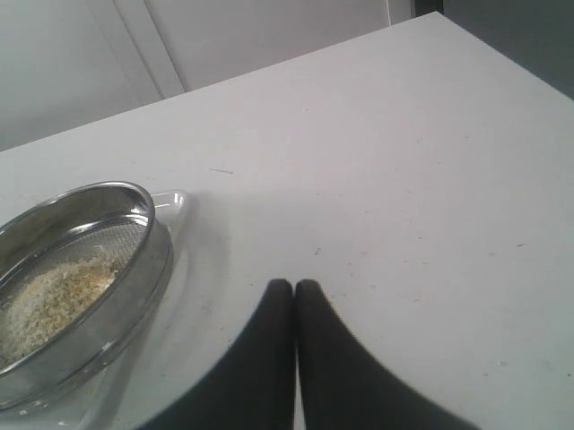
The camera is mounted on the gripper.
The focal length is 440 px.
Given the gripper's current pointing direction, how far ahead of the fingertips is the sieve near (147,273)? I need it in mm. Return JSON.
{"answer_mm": 200}

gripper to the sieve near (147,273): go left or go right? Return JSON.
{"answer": "left"}

